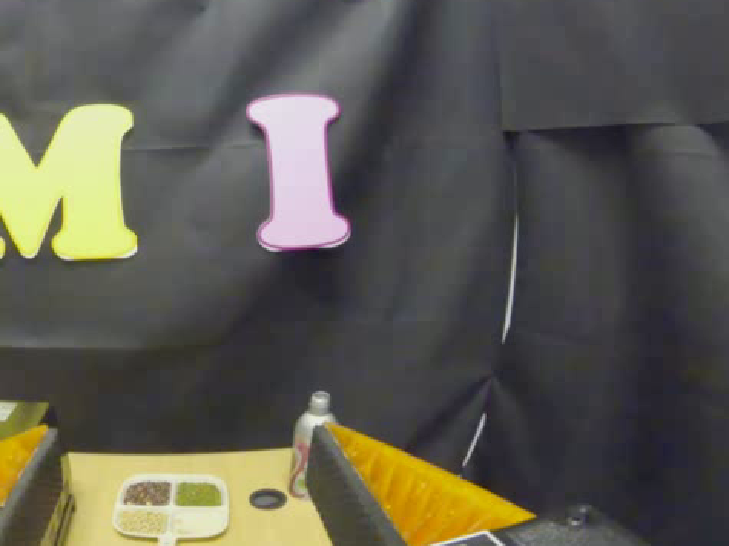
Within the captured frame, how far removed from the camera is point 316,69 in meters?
0.799

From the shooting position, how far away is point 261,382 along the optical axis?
0.832 m

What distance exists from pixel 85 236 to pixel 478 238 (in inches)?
27.88

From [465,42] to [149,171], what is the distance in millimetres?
693

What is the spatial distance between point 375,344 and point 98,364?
1.612 feet

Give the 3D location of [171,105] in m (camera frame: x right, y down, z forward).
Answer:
(-0.304, -0.319, 0.720)

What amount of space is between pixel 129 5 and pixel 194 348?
2.302 ft

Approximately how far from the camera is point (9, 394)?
664 millimetres

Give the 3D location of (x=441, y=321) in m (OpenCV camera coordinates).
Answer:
(0.152, 0.103, 0.932)

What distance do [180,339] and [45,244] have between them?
0.292 metres

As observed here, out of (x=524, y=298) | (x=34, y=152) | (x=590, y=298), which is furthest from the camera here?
(x=524, y=298)

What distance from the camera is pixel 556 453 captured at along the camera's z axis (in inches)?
31.05

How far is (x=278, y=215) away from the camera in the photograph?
0.794 m

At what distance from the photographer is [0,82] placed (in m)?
0.594

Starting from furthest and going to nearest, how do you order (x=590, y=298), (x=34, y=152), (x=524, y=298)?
(x=524, y=298), (x=590, y=298), (x=34, y=152)

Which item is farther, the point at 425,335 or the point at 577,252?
the point at 425,335

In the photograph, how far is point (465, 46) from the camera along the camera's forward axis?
0.891 metres

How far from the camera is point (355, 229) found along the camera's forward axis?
2.801 feet

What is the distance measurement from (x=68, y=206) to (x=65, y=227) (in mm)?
41

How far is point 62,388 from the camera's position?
0.702 meters

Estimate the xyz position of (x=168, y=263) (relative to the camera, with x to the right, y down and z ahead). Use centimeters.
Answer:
(-31.6, -1.7, 74.6)

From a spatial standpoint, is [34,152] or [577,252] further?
[577,252]

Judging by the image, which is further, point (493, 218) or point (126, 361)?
point (493, 218)
